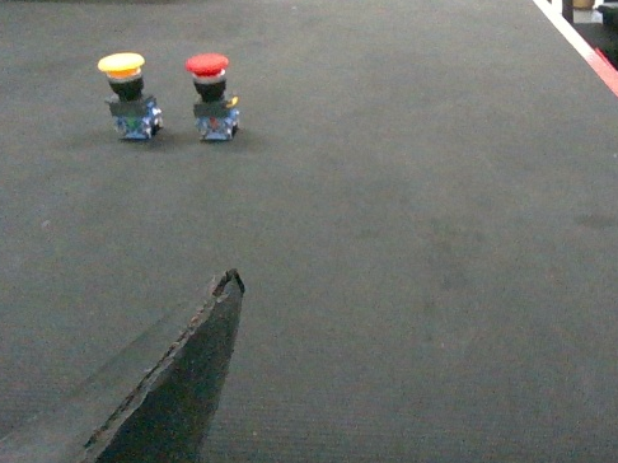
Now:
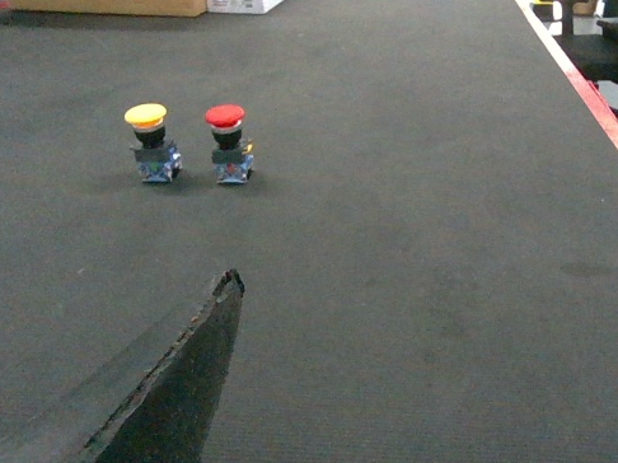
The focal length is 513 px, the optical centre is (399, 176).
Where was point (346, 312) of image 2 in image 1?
[337, 263]
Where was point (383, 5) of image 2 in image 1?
out of view
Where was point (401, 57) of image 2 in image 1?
[398, 27]
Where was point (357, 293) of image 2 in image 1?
[350, 244]
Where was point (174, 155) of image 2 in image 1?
[154, 110]
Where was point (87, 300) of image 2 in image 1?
[48, 253]
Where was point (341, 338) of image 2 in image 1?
[330, 290]
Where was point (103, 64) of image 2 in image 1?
[86, 33]
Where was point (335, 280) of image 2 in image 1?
[324, 232]
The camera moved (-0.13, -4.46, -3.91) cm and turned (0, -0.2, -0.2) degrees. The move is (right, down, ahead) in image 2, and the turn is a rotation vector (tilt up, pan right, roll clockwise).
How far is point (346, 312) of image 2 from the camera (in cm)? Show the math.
Match in image 1: (337, 263)
Lens distortion: small
Corrected for the turn = (337, 263) rotated by (0, 0.2, 0.2) degrees = (339, 263)
Disparity in y = 263 - 312 = -49 px
Pixels from centre = 263 - 176 = 87 px
Depth = (focal length · move down - pixels from centre · move ahead) / disparity = (513 · (-4.46) - 87 · (-3.91)) / (-49) = (-2287.98 - (-340.17)) / (-49) = -1947.81 / (-49) = 39.8 cm
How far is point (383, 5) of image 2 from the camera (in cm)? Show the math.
Match in image 1: out of view, so can't triangulate
Depth ≈ 127.6 cm
